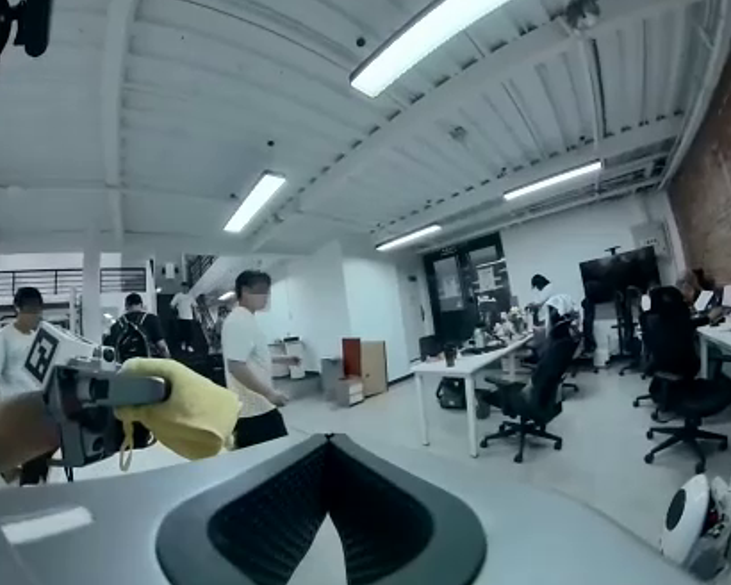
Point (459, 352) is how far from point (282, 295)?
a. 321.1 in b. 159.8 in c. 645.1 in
b. 159.8 in
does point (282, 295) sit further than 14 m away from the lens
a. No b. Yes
a. No
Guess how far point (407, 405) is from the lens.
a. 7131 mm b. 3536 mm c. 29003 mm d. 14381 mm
b. 3536 mm
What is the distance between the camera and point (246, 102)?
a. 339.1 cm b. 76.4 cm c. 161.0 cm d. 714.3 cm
c. 161.0 cm
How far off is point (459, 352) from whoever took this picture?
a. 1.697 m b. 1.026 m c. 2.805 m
c. 2.805 m
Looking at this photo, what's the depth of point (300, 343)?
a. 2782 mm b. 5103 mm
b. 5103 mm
